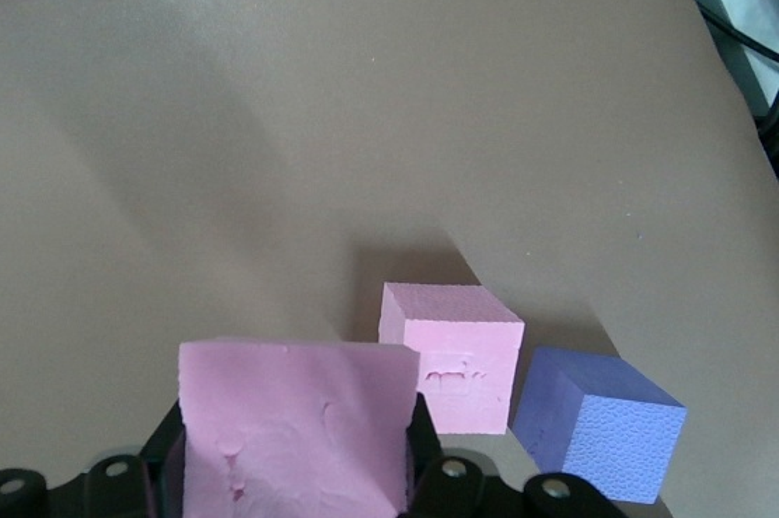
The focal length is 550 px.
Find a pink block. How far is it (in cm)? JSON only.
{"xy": [463, 331], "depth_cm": 26.6}
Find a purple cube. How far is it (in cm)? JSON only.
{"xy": [593, 422], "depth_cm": 28.3}
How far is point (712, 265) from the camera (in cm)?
33.5
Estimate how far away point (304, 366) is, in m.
0.135
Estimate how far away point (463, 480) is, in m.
0.110
